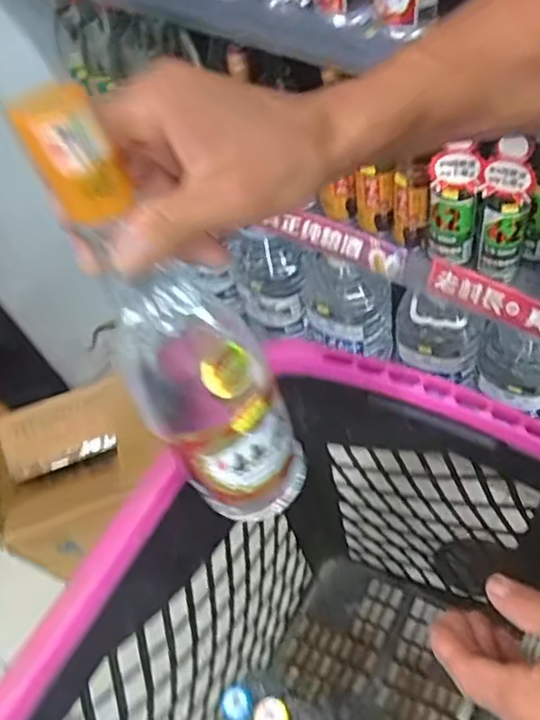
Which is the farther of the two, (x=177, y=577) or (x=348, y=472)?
(x=348, y=472)

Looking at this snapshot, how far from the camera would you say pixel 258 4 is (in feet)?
2.57

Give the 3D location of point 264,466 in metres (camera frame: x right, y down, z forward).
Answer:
(0.001, 0.061, 0.387)

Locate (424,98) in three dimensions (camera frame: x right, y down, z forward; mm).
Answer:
(74, -123, 289)

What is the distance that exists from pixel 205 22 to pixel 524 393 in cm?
69.3

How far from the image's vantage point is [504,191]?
767 millimetres

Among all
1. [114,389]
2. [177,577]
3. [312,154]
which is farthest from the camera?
[114,389]

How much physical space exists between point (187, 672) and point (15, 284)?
1074 mm

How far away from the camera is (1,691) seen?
1.603ft

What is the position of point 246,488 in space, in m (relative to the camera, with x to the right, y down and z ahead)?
(-0.010, 0.075, 0.394)

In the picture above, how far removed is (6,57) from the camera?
3.853 feet

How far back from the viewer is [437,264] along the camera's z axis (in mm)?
916

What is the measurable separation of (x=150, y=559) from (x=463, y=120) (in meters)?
0.41

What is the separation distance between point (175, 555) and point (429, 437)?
0.816 ft

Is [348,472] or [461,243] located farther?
[461,243]

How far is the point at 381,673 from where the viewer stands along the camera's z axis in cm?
85.3

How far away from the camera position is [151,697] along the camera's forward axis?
0.63 m

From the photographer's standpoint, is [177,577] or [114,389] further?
[114,389]

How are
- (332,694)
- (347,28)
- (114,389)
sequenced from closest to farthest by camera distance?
1. (347,28)
2. (332,694)
3. (114,389)

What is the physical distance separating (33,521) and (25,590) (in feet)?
1.51

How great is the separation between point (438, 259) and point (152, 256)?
0.70 meters

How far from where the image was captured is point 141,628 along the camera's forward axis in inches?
22.86

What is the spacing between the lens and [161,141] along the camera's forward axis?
281 mm
